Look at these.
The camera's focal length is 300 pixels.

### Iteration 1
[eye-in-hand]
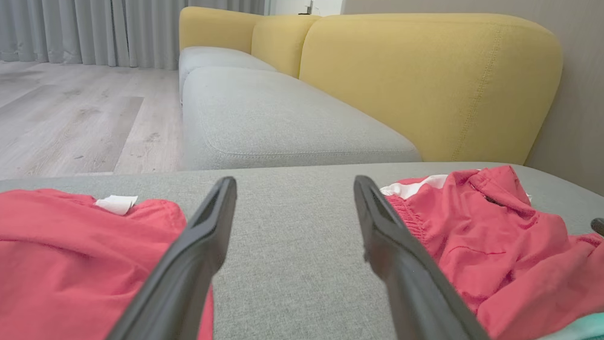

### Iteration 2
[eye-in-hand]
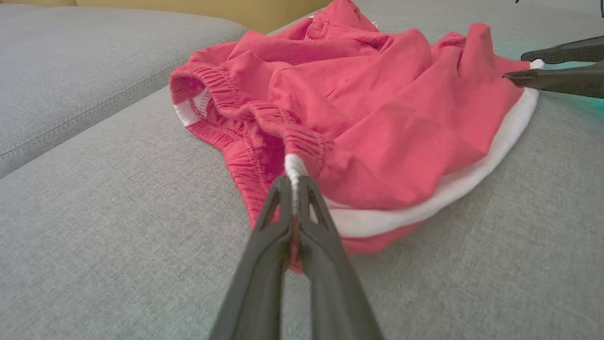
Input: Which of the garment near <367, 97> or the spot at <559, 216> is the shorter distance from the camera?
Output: spot at <559, 216>
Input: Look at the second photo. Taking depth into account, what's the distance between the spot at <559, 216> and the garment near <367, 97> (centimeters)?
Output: 13.5
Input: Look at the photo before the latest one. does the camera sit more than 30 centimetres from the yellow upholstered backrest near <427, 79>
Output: yep
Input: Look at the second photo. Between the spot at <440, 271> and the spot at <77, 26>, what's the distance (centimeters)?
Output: 86.7
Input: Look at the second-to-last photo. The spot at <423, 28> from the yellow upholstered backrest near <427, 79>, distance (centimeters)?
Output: 16.0
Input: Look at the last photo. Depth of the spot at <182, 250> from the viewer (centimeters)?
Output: 15.0
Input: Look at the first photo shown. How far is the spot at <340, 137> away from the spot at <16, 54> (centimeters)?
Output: 360.2
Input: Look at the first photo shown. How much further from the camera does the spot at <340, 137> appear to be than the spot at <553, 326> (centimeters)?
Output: 47.0
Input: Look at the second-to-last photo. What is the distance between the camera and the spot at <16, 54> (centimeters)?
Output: 264.2
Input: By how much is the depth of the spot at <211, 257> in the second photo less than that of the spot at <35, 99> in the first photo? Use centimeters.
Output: 158.5
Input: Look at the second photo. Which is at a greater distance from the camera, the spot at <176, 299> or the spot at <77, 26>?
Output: spot at <77, 26>
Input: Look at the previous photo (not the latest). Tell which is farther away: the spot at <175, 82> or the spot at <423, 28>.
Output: spot at <175, 82>
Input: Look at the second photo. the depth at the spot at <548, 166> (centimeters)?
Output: 18.1
